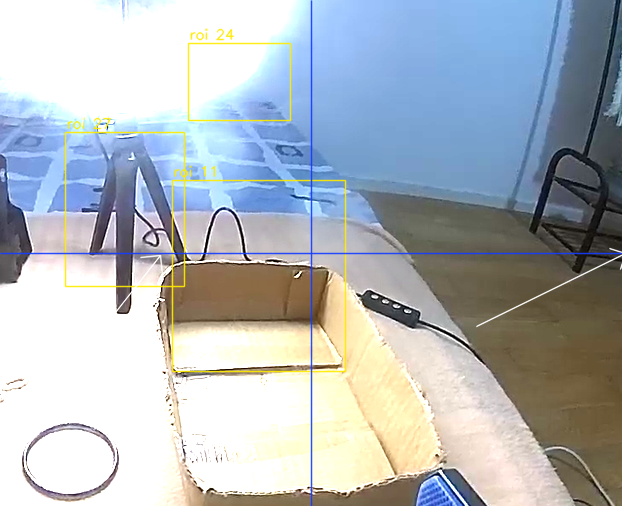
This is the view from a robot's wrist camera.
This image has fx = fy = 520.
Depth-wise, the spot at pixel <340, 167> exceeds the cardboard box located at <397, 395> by 159.4 cm.
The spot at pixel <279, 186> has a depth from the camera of 95.5 cm.
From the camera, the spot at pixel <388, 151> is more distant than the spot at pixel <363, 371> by 156.7 cm.
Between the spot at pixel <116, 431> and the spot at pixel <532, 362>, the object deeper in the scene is the spot at pixel <532, 362>.
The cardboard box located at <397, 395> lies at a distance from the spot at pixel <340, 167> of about 165.3 cm.
